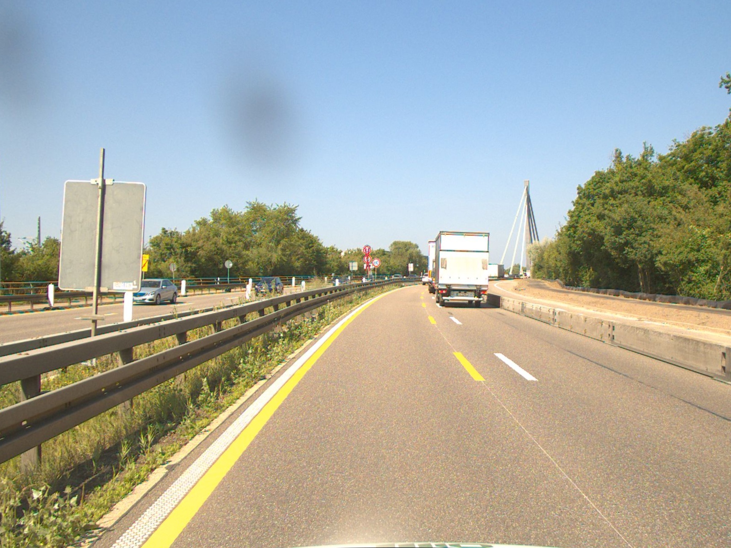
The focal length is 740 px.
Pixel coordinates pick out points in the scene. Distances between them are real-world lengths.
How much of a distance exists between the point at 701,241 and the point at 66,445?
128 ft

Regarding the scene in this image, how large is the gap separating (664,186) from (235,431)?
47.7 m

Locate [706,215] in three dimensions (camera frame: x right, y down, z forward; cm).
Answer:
(1876, -307, 3991)

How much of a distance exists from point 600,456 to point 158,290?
41.2m

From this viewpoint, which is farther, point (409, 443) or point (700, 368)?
point (700, 368)

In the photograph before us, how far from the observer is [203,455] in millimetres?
6196

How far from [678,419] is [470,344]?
8.34 meters

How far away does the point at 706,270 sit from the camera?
126ft

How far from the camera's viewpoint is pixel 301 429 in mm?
7247

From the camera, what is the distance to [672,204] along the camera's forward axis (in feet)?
156

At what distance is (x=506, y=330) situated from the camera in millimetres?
20281

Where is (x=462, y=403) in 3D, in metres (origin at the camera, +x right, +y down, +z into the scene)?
(1.15, 1.45, 8.68)

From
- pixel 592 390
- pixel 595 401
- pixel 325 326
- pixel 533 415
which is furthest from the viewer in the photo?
pixel 325 326

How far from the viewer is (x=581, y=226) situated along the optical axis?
53.9 m

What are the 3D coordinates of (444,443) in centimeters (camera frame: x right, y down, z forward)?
(71, 146, 664)

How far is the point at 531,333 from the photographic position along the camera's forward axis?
19.2 metres

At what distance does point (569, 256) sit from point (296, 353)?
195 feet

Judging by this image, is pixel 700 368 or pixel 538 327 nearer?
pixel 700 368

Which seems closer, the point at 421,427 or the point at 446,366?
the point at 421,427

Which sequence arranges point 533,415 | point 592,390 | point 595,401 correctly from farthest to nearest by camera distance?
point 592,390, point 595,401, point 533,415

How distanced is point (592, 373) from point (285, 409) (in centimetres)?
544

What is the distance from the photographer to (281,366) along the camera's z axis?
38.8 ft

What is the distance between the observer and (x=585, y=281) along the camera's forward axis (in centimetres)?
6545
